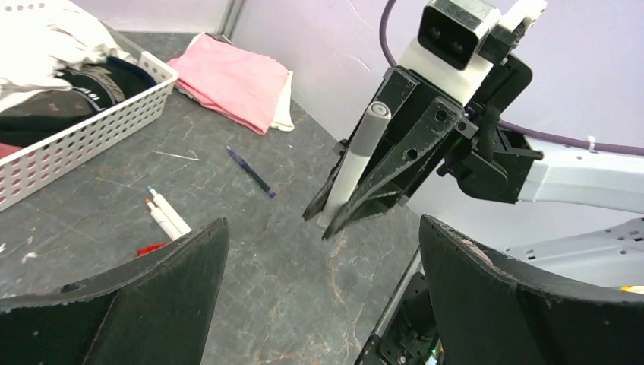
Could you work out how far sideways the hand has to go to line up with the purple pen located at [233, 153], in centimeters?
Should be 15.6 centimeters left.
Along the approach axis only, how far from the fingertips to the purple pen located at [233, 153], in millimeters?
Approx. 315 millimeters.
